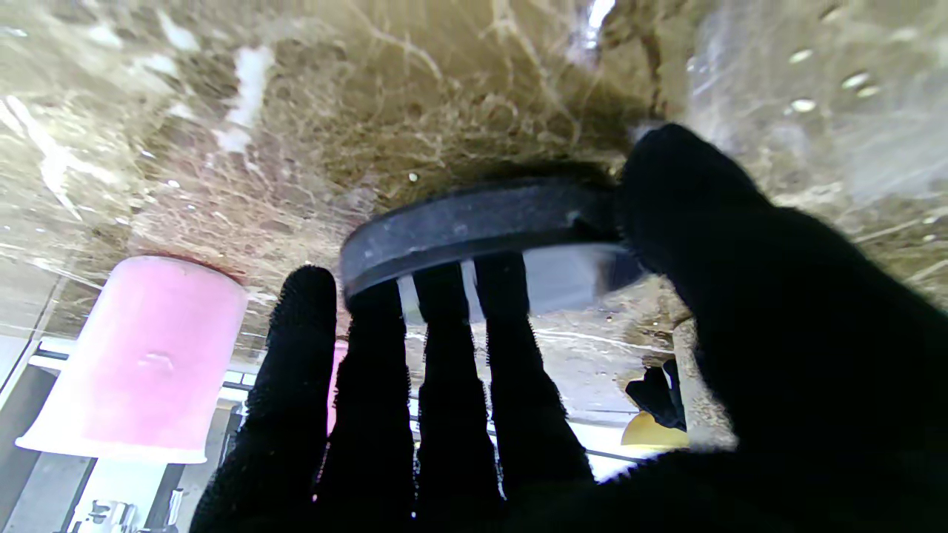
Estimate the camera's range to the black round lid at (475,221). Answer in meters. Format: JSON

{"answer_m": 0.083}

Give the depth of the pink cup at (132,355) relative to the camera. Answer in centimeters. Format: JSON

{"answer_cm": 15.5}

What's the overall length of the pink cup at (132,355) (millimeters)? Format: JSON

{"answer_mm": 80}

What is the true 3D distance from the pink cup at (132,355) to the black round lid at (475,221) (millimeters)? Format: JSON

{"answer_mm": 154}

